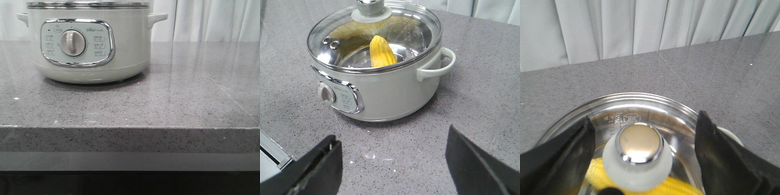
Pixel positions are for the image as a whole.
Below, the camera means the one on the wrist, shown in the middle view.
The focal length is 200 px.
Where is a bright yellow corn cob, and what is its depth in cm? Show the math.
Position in the image: (381, 52)
Edge pixels: (370, 52), (391, 49)
Apparent size = sqrt((391 - 370)^2 + (52 - 49)^2) = 21 px
Real size: about 4.3 cm
Depth = focal length * real size / apparent size = 200 * 4.3 / 21 = 41.0 cm
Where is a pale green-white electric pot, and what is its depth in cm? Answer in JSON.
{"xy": [381, 91], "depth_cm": 30.5}
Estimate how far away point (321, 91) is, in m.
0.32
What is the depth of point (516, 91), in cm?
41.4
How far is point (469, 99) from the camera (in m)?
0.41
